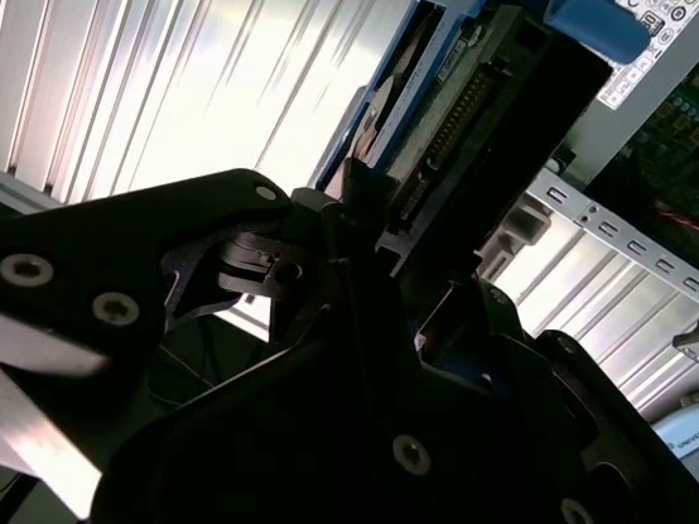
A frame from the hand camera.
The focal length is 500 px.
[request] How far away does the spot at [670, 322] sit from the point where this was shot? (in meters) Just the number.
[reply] 0.509
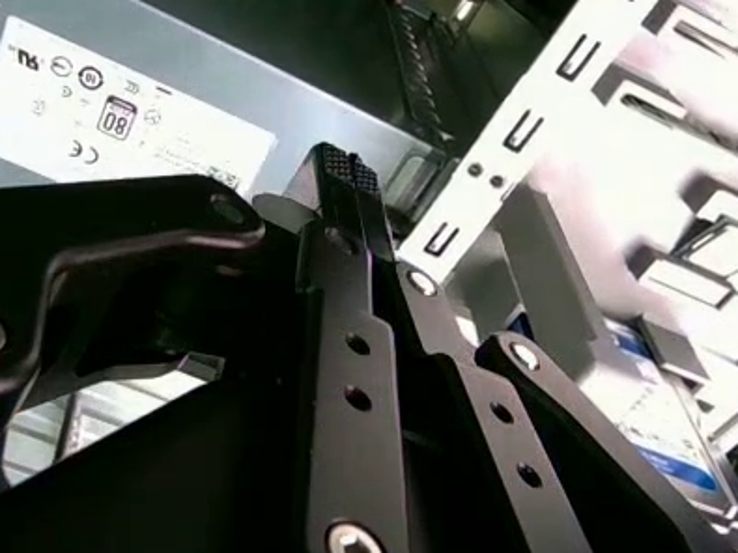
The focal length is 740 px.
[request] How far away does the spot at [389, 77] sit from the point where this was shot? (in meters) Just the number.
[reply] 0.239
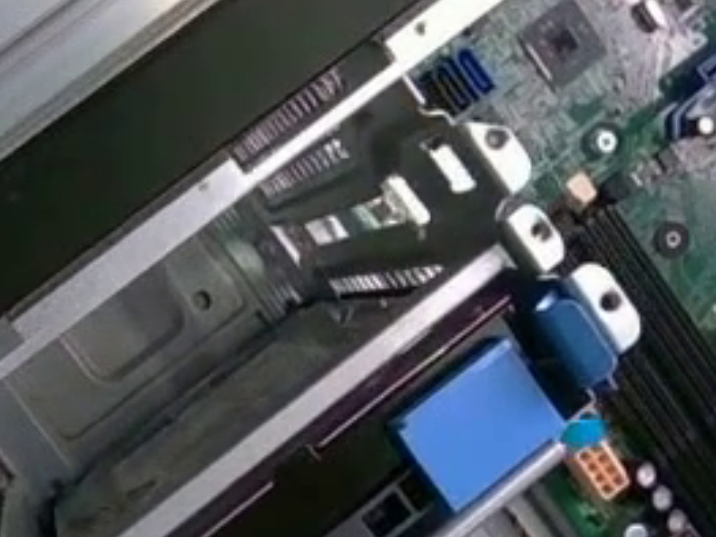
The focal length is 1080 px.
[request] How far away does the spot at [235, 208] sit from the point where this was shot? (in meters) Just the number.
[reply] 0.340
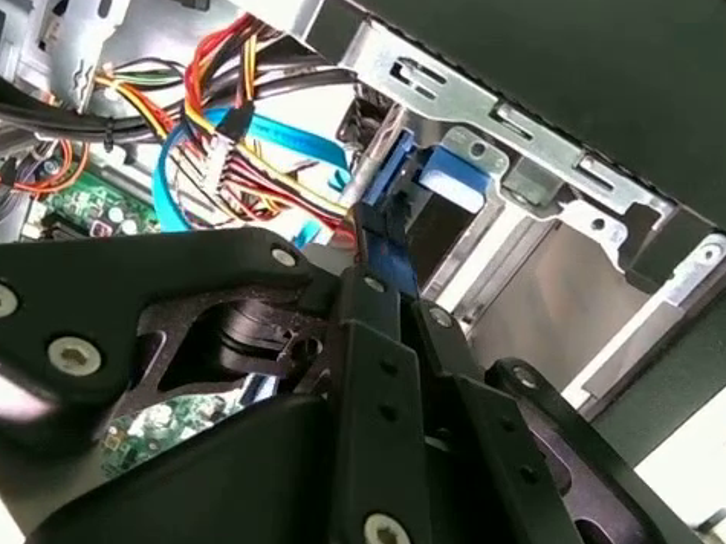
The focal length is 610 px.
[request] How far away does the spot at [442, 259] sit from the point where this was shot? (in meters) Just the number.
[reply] 0.169
